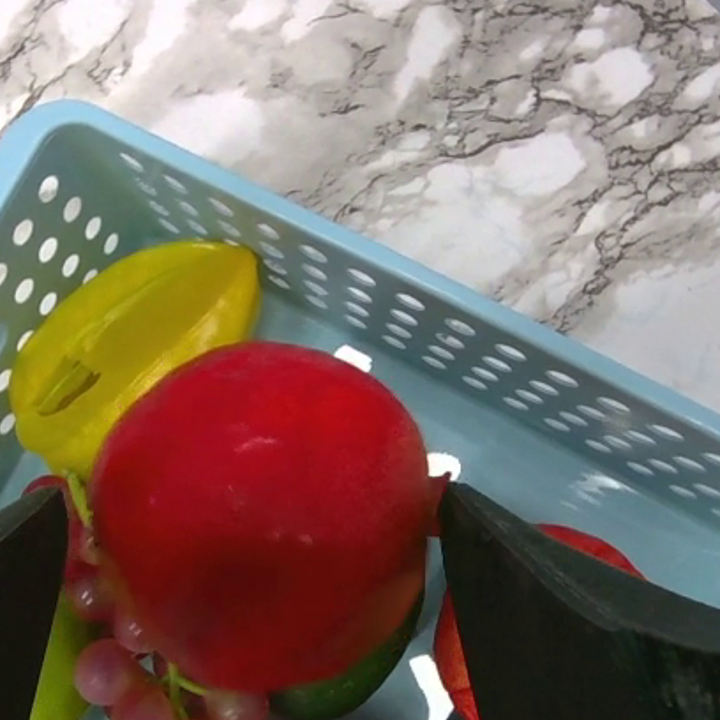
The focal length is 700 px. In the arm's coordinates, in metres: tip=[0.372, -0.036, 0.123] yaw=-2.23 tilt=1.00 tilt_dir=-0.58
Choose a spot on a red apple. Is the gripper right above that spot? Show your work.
Red apple: at (240, 461)
Going straight down, the gripper lands at: (253, 503)
Offset right in the picture ≈ 0.002 m
Offset up in the picture ≈ 0.008 m
Picture right, in the arm's axes = (cos(yaw), sin(yaw)) = (cos(-2.23), sin(-2.23)) = (-0.612, -0.790)
Picture up, in the arm's axes = (-sin(yaw), cos(yaw)) = (0.790, -0.612)
Move = offset right × picture right + offset up × picture up = 0.002 × (-0.612, -0.790) + 0.008 × (0.790, -0.612) = (0.005, -0.006) m
Target = tip + move = (0.372, -0.036) + (0.005, -0.006) = (0.377, -0.042) m
Distance to move = √(0.005² + (-0.006)²) = 0.008 m
Lined up (within 0.02 m)? 0.008 < 0.02, so yes
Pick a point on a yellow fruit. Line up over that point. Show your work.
Yellow fruit: at (127, 329)
Going straight down, the gripper lands at: (253, 503)
Offset right in the picture ≈ -0.046 m
Offset up in the picture ≈ 0.051 m
Picture right, in the arm's axes = (cos(yaw), sin(yaw)) = (cos(-2.23), sin(-2.23)) = (-0.612, -0.790)
Picture up, in the arm's axes = (-sin(yaw), cos(yaw)) = (0.790, -0.612)
Move = offset right × picture right + offset up × picture up = -0.046 × (-0.612, -0.790) + 0.051 × (0.790, -0.612) = (0.068, 0.005) m
Target = tip + move = (0.372, -0.036) + (0.068, 0.005) = (0.440, -0.031) m
Distance to move = √(0.068² + 0.005²) = 0.068 m
Lined up to begin with (within 0.02 m)? 0.068 ≥ 0.02, so no
